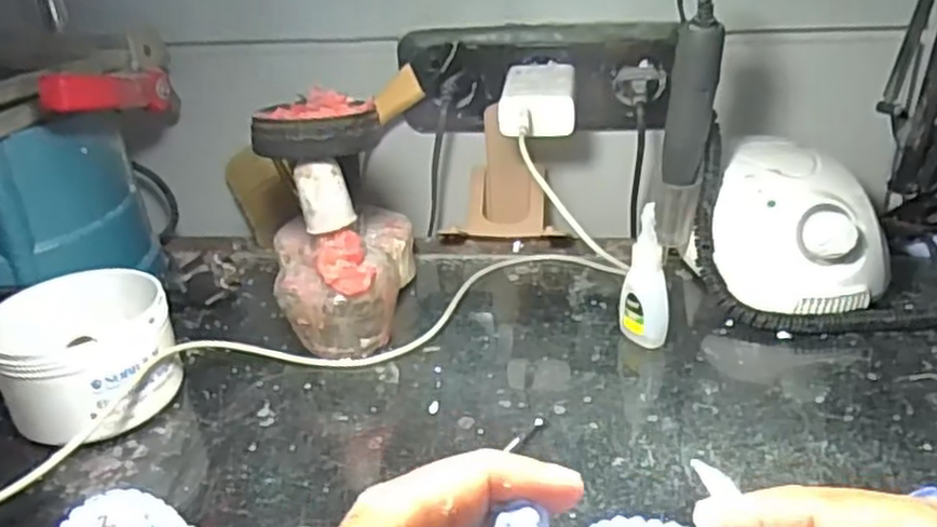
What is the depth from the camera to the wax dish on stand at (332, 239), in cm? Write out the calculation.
Edges: (318, 90), (356, 357)
Real size across the view ≈ 16.6 cm
Size in the image = √((356 − 318)² + (357 − 90)²) = 270 px
Focal length ≈ 770 px
Distance = focal length × real size ÷ size in the image = 770 × 16.6 ÷ 270 = 47.3 cm
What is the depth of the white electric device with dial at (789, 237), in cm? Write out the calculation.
Edges: (712, 244), (887, 244)
Real size across the view ≈ 11.6 cm
Size in the image = 887 − 712 = 175 px
Distance = focal length × real size ÷ size in the image = 770 × 11.6 ÷ 175 = 51.0 cm
